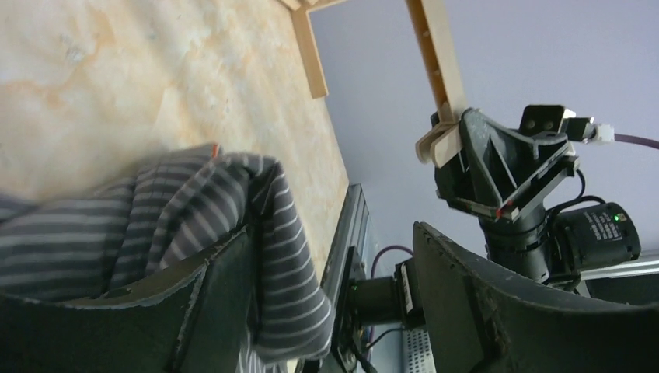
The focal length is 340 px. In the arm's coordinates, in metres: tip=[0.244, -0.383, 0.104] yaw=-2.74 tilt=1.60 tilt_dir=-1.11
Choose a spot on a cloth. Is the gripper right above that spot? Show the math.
Cloth: at (83, 245)
Going straight down, the gripper lands at: (166, 270)
Offset right in the image ≈ -0.054 m
Offset up in the image ≈ -0.024 m (measured in the arm's xy plane; from this camera angle, the point appears above the landing spot)
Image right, in the arm's axes = (cos(yaw), sin(yaw)) = (cos(-2.74), sin(-2.74)) = (-0.920, -0.391)
Image up, in the arm's axes = (-sin(yaw), cos(yaw)) = (0.391, -0.920)
Move = offset right * image right + offset up * image up = -0.054 * (-0.920, -0.391) + (-0.024) * (0.391, -0.920) = (0.040, 0.043) m
New position = tip + move = (0.244, -0.383) + (0.040, 0.043) = (0.284, -0.340) m
Distance to move = sqrt(0.040^2 + 0.043^2) = 0.059 m
Lined up (within 0.02 m)? 0.059 >= 0.02, so no
